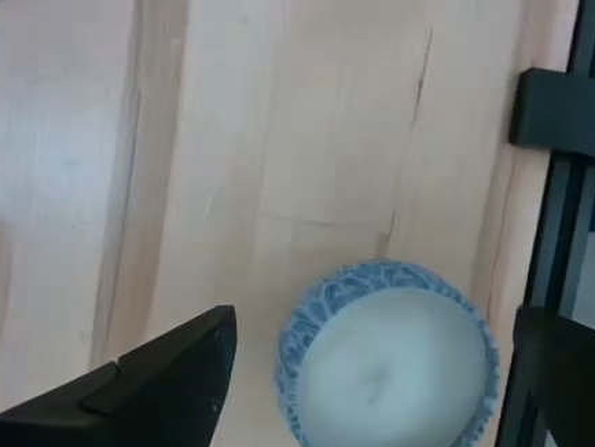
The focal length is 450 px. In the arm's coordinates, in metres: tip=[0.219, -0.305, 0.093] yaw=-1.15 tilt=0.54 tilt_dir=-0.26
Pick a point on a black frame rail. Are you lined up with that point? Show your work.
Black frame rail: at (555, 275)
Spot straight below the gripper: (349, 324)
Offset right in the image: about 0.100 m
Offset up in the image: about 0.015 m
Image right, in the arm's axes = (cos(yaw), sin(yaw)) = (cos(-1.15), sin(-1.15)) = (0.408, -0.913)
Image up, in the arm's axes = (-sin(yaw), cos(yaw)) = (0.913, 0.408)
Move = offset right * image right + offset up * image up = 0.100 * (0.408, -0.913) + 0.015 * (0.913, 0.408) = (0.054, -0.085) m
Target = tip + move = (0.219, -0.305) + (0.054, -0.085) = (0.273, -0.390) m
Distance to move = sqrt(0.054^2 + (-0.085)^2) = 0.101 m
Lined up (within 0.02 m)? 0.101 >= 0.02, so no
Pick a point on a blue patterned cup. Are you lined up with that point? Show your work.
Blue patterned cup: at (388, 372)
Spot straight below the gripper: (349, 324)
Offset right in the image: about 0.015 m
Offset up in the image: about -0.015 m
Image right, in the arm's axes = (cos(yaw), sin(yaw)) = (cos(-1.15), sin(-1.15)) = (0.408, -0.913)
Image up, in the arm's axes = (-sin(yaw), cos(yaw)) = (0.913, 0.408)
Move = offset right * image right + offset up * image up = 0.015 * (0.408, -0.913) + (-0.015) * (0.913, 0.408) = (-0.008, -0.020) m
Target = tip + move = (0.219, -0.305) + (-0.008, -0.020) = (0.211, -0.325) m
Distance to move = sqrt((-0.008)^2 + (-0.020)^2) = 0.022 m
Lined up (within 0.02 m)? 0.022 >= 0.02, so no
